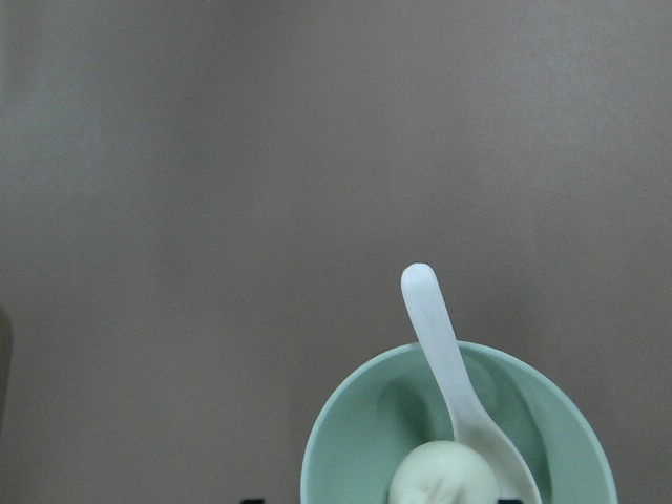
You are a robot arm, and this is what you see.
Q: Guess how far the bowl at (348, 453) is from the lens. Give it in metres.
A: 0.24 metres
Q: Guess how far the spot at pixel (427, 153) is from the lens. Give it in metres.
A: 0.31 metres
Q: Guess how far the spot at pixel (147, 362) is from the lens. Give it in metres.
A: 0.32 metres
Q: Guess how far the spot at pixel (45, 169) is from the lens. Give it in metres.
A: 0.38 metres
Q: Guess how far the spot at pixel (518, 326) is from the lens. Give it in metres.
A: 0.27 metres
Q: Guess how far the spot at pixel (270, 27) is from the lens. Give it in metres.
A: 0.36 metres
